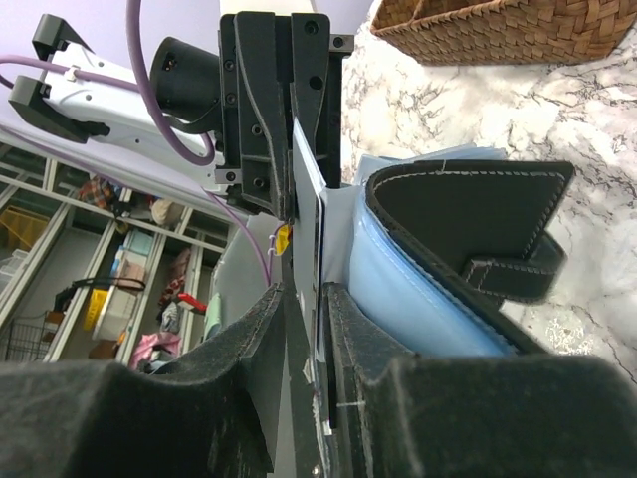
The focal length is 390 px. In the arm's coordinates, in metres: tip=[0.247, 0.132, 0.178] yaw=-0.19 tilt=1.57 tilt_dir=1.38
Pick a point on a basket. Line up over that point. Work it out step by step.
Basket: pixel (439, 32)
Going straight down, the gripper lands at: (566, 377)
Offset right in the picture: about 0.046 m, after correcting for the viewing angle (in raw pixels, the point is left of the landing spot)
Offset up in the picture: about 0.278 m
Picture right, in the arm's axes = (cos(yaw), sin(yaw)) = (cos(-0.19), sin(-0.19)) = (0.982, -0.189)
Picture up, in the arm's axes = (-sin(yaw), cos(yaw)) = (0.189, 0.982)
Move = offset right * picture right + offset up * picture up = 0.046 * (0.982, -0.189) + 0.278 * (0.189, 0.982) = (0.098, 0.264) m
Goal = tip + move = (0.247, 0.132) + (0.098, 0.264) = (0.345, 0.396) m
Length of the move = sqrt(0.098^2 + 0.264^2) = 0.282 m
Lined up to begin with (within 0.02 m)? 0.282 >= 0.02, so no
